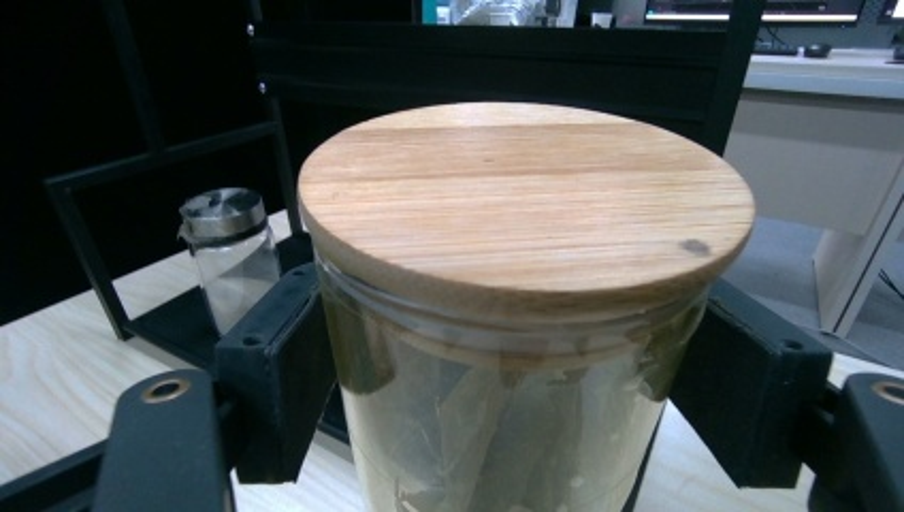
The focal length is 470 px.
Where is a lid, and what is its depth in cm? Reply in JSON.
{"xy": [499, 208], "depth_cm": 6.4}
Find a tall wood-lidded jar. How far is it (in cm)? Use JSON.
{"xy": [529, 229], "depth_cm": 5.9}
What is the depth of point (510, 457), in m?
0.064
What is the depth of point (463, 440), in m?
0.063
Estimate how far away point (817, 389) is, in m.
0.068
